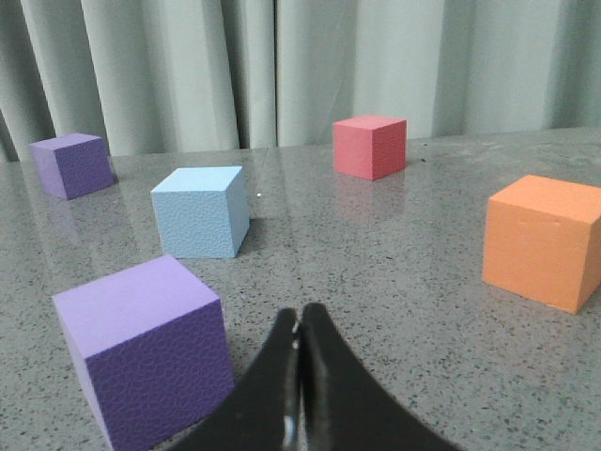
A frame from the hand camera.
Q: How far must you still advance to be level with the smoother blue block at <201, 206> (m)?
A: 0.244 m.
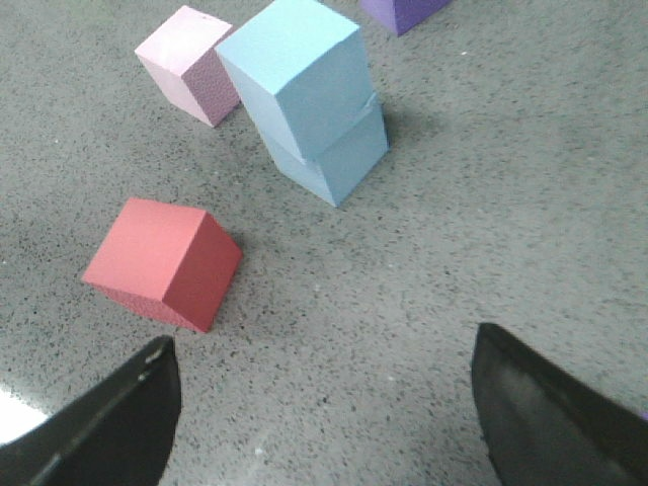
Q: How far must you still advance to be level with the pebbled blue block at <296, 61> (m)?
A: 0.180 m.
